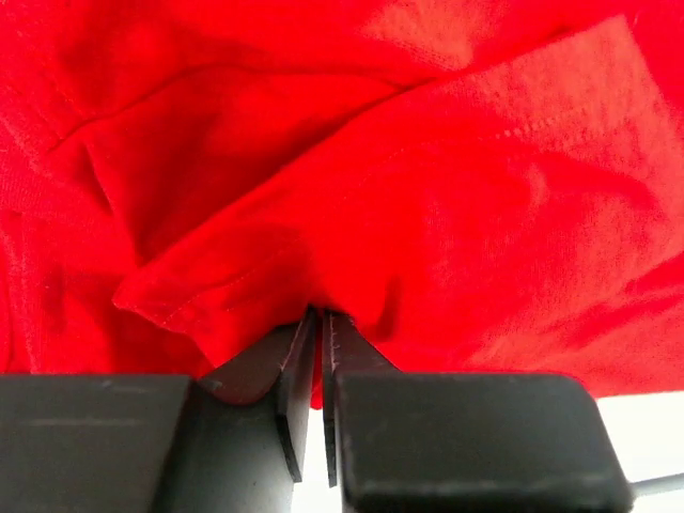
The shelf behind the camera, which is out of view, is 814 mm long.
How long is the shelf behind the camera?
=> The shelf behind the camera is 814 mm long.
Work out how far the red cloth at (x=449, y=192) is from the camera's viewpoint. Round it.
=> Looks like 0.13 m.
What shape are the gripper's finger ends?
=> Narrow and tapered
So how far away from us is the surface at (x=203, y=100) in this picture? Round it.
=> It's about 0.11 m away.
I'm trying to figure out if the surface at (x=276, y=50) or the surface at (x=560, y=193) is closer to the camera. Which?
=> It's the surface at (x=276, y=50).
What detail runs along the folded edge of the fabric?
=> A line of stitching runs along near the edge.
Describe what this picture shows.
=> A dark two-fingered gripper is at a piece of wrinkled red fabric lying on a white surface.
farther from camera: the surface at (x=264, y=83) or the surface at (x=89, y=384)?
=> the surface at (x=264, y=83)
